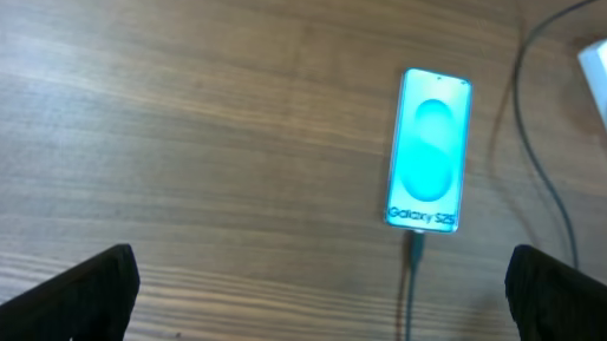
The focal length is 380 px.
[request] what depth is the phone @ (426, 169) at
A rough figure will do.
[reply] 14 inches
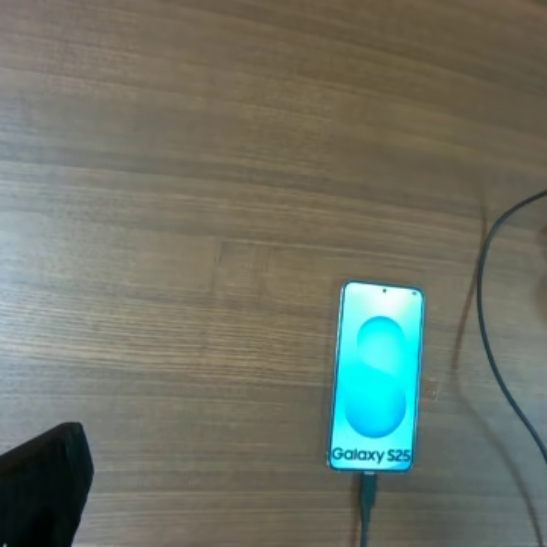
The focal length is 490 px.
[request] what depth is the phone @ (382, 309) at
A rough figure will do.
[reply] 16 inches
